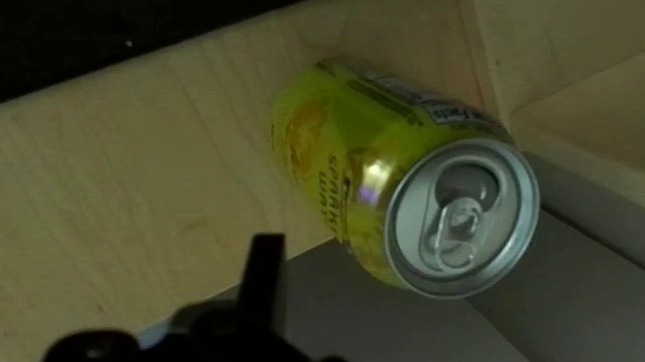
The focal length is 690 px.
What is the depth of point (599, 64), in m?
0.343
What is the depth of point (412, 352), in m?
0.790
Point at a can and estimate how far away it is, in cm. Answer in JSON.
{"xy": [409, 167], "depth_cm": 21.3}
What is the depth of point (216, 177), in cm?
31.1
